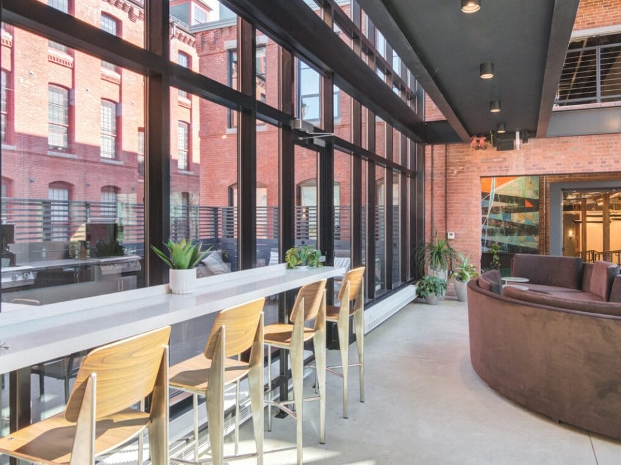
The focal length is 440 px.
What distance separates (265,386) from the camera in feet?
11.9

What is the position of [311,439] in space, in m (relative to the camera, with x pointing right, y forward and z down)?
(0.01, 2.98, 1.38)

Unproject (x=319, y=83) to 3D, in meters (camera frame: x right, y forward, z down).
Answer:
(0.10, 4.53, -1.55)

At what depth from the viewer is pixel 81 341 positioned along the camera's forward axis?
1538 millimetres

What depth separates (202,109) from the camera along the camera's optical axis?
3.03 m

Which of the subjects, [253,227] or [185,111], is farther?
[253,227]

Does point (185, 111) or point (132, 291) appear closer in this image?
point (132, 291)

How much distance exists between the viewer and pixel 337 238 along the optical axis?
513 cm

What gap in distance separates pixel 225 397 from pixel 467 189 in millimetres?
6518

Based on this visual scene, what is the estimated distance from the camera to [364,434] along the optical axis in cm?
302

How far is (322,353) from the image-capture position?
9.57 feet

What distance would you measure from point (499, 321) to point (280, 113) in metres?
2.52

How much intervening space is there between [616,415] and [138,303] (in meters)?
3.03

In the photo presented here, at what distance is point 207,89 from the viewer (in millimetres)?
2872

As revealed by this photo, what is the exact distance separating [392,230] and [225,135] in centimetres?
416

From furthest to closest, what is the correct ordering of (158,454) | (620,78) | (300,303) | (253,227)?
1. (620,78)
2. (253,227)
3. (300,303)
4. (158,454)

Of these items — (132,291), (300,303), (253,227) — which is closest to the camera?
(132,291)

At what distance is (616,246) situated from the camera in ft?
34.2

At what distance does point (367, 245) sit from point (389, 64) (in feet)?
9.16

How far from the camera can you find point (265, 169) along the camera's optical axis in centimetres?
372

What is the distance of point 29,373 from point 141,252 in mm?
900

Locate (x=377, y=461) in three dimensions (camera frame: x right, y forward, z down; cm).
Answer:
(41, 269, 139)
